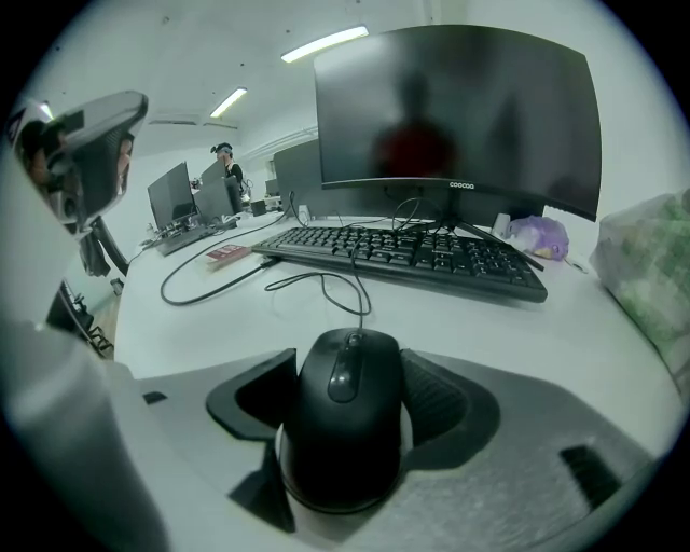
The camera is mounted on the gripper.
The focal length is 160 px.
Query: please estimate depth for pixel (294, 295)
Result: approximately 7.3 in
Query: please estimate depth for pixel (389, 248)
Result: approximately 8.2 in
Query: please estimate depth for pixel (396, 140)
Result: approximately 10.2 in
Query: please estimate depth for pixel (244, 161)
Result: approximately 159.3 in
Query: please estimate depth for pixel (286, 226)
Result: approximately 20.6 in
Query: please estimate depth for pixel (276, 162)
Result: approximately 19.2 in
